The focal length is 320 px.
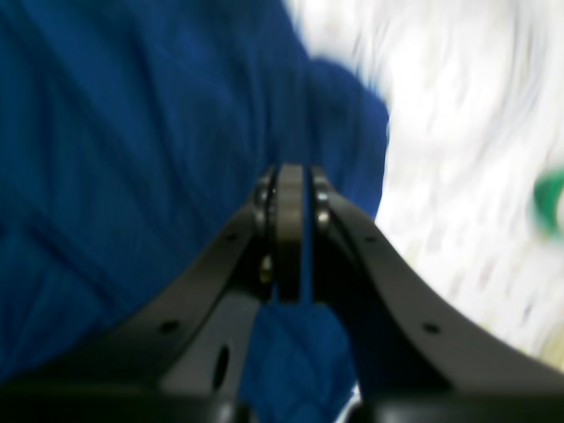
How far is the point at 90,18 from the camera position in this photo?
0.677ft

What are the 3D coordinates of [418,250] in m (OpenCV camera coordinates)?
(0.096, 0.027, 0.221)

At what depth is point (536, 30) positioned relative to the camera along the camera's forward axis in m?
0.213

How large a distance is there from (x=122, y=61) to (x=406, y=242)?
0.218 meters

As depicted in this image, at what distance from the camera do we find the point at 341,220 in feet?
0.288

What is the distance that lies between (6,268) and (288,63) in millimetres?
219

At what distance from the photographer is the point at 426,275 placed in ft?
0.722

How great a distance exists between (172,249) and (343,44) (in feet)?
0.575

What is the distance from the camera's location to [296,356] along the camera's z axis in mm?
212

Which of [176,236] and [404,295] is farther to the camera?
[176,236]

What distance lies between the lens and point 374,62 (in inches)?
8.48

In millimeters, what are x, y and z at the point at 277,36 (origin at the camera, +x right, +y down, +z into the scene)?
(-3, -111, 205)

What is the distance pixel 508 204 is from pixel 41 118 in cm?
30.6

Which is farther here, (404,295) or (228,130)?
(228,130)

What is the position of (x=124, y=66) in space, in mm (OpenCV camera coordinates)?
(-96, -89, 202)

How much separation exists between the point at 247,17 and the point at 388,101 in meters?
0.107

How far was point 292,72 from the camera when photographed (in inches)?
7.97

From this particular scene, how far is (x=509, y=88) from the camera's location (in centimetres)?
21.5

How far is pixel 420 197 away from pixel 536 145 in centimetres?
9.0

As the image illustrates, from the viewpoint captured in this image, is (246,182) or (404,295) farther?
(246,182)

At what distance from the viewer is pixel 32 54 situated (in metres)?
0.205
